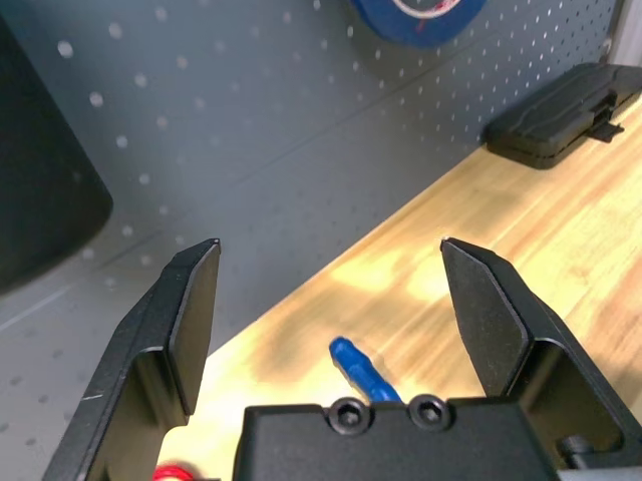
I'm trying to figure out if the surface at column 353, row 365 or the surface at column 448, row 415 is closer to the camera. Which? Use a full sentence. Of the surface at column 353, row 365 and the surface at column 448, row 415, the lower depth value goes to the surface at column 448, row 415.
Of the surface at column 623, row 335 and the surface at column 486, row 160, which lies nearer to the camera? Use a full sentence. Of the surface at column 623, row 335 and the surface at column 486, row 160, the lower depth value goes to the surface at column 623, row 335.
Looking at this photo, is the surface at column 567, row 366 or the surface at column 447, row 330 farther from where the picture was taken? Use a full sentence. Of the surface at column 567, row 366 and the surface at column 447, row 330, the one farther from the camera is the surface at column 447, row 330.
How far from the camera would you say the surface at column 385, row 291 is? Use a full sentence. The z-distance from the camera to the surface at column 385, row 291 is 35.8 centimetres.
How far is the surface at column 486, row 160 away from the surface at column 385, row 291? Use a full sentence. The distance separating the surface at column 486, row 160 and the surface at column 385, row 291 is roughly 23.0 centimetres.
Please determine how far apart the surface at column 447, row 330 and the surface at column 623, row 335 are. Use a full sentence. From the surface at column 447, row 330 to the surface at column 623, row 335 it is 13.0 centimetres.
